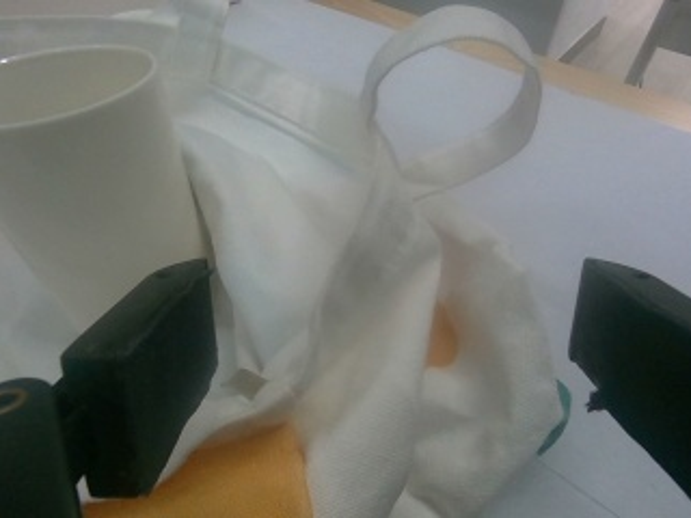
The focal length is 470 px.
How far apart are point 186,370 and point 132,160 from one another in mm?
93

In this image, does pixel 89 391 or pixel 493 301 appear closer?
pixel 89 391

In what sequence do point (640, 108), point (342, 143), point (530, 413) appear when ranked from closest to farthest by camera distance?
point (530, 413) < point (342, 143) < point (640, 108)

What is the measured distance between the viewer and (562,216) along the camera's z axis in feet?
0.911

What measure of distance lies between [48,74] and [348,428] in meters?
0.167

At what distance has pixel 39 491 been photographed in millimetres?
47

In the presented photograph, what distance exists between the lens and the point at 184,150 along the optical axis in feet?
0.677

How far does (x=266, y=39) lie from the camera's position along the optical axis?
17.22 inches

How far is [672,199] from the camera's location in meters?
0.288

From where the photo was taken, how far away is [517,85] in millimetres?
392

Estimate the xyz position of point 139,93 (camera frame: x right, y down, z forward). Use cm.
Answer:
(-6.3, -5.1, 14.3)

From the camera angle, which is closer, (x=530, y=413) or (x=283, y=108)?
(x=530, y=413)

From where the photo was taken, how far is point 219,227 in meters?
0.185

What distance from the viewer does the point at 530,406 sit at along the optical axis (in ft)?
0.493

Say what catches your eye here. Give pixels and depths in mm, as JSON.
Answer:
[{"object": "cup", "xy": [68, 175], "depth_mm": 138}]

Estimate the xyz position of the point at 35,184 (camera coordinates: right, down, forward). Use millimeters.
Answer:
(-90, -22, 137)

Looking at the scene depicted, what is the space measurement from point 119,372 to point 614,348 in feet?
0.270

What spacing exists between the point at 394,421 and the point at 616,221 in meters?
0.213
